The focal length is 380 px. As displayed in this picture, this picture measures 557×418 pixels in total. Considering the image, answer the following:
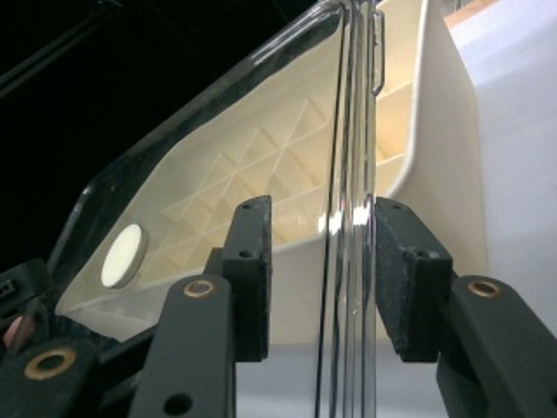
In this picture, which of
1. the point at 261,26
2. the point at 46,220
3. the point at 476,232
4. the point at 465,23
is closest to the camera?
the point at 476,232

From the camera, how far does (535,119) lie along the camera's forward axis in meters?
0.192

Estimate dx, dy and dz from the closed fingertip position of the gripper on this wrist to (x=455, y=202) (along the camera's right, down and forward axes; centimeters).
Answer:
(5.4, -0.9, 2.7)

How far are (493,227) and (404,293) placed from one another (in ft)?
0.389

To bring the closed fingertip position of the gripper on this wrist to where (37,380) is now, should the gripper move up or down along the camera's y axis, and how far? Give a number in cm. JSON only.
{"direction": "down", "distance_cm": 1.7}

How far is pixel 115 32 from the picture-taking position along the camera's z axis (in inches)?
46.83

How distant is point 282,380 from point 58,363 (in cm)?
15.2

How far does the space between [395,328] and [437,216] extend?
5.2 cm

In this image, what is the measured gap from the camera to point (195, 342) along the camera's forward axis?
0.186ft

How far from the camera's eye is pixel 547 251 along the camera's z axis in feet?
0.468

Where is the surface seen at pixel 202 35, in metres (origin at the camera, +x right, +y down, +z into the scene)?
(-0.264, -0.608, 1.329)

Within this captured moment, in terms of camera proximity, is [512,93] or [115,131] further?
[115,131]

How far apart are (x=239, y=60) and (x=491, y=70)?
123.2 centimetres

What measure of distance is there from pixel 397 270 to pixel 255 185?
21.3 cm

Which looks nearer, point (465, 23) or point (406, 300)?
point (406, 300)

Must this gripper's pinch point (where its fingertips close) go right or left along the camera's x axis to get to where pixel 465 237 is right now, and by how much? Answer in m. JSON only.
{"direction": "right", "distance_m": 0.059}

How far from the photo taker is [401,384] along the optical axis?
146 millimetres

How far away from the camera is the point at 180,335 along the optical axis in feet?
0.192

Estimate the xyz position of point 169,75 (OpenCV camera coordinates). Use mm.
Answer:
(-374, -459, 1310)

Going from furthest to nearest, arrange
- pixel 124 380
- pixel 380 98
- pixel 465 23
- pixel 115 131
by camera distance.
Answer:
1. pixel 115 131
2. pixel 465 23
3. pixel 380 98
4. pixel 124 380

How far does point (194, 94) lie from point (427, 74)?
1315 mm

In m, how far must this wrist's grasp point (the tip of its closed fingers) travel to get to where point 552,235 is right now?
0.102

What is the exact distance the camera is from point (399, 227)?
0.082 metres

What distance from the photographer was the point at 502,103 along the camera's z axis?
21.7cm

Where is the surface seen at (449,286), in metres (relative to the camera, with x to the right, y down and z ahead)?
(0.032, 0.015, 0.070)

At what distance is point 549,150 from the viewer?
0.569ft

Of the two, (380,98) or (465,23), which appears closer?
(380,98)
